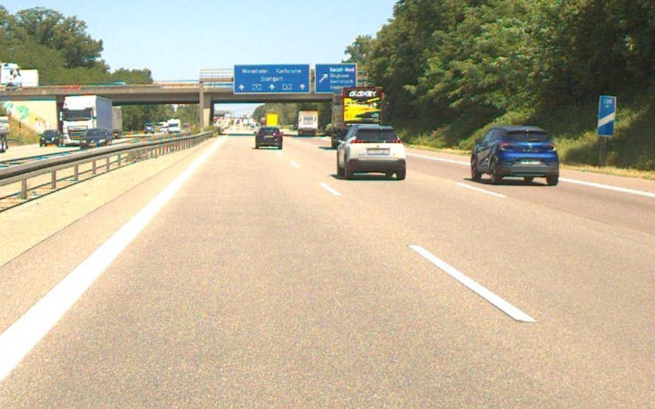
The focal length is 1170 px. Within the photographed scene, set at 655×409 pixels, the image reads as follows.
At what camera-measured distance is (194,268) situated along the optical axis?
1282 centimetres

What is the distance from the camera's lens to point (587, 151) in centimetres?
5300

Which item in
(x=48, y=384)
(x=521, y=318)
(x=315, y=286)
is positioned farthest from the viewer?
(x=315, y=286)

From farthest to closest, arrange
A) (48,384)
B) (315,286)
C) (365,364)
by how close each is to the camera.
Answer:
1. (315,286)
2. (365,364)
3. (48,384)

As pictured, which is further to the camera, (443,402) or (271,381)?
(271,381)

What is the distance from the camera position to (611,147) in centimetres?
5215

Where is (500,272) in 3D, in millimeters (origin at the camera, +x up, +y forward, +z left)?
(-696, 12959, -1884)

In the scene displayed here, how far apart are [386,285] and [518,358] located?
3591 millimetres

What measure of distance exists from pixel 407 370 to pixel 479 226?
37.8 ft

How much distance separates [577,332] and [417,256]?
5133 mm

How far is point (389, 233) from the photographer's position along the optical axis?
17.5m

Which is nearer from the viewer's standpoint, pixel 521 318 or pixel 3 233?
pixel 521 318

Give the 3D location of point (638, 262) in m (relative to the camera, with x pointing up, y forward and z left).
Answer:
(-0.65, 14.21, -3.70)

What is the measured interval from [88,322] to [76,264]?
13.0ft

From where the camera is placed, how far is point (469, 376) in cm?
748

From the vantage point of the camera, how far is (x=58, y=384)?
23.0ft

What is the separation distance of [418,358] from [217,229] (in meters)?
9.98

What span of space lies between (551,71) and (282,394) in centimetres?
6337

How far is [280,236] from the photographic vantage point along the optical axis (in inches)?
658

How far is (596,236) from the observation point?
17484mm

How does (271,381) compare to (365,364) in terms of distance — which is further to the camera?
(365,364)

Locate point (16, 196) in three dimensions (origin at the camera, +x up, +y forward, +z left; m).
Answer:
(0.15, 25.60, 6.88)

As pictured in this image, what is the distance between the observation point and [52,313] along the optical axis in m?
10.0
